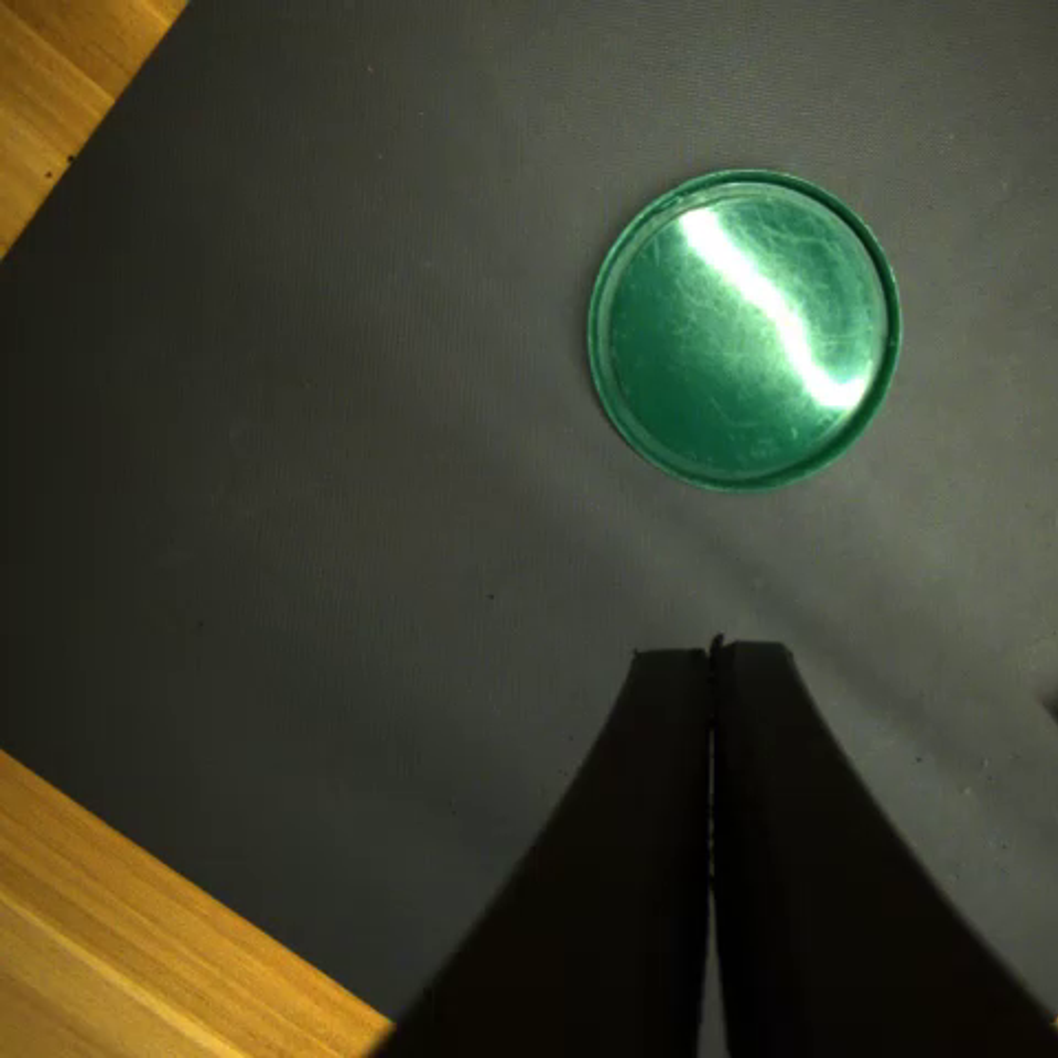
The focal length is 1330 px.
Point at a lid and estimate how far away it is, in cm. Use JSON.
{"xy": [746, 309], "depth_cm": 31.0}
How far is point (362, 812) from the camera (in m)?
0.329
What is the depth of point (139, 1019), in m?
0.347
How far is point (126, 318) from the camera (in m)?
0.303
